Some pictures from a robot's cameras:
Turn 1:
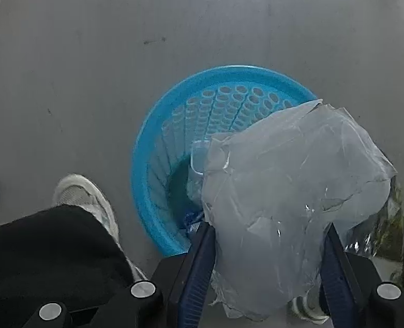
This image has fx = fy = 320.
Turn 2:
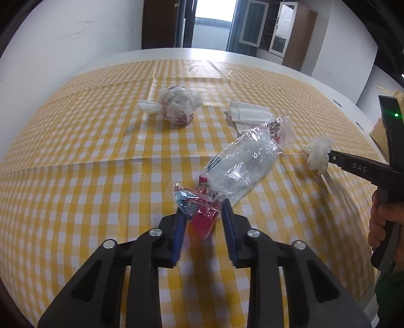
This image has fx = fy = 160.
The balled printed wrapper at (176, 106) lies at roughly 189 mm from the camera.
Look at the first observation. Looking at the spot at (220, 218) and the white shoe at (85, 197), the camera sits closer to the spot at (220, 218).
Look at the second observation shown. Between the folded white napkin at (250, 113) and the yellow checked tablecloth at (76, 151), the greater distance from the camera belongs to the folded white napkin.
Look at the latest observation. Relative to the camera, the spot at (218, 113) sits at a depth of 244 mm.
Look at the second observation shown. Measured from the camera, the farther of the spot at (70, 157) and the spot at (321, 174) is the spot at (321, 174).
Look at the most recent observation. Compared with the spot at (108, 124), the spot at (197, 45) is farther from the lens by 2355 mm.
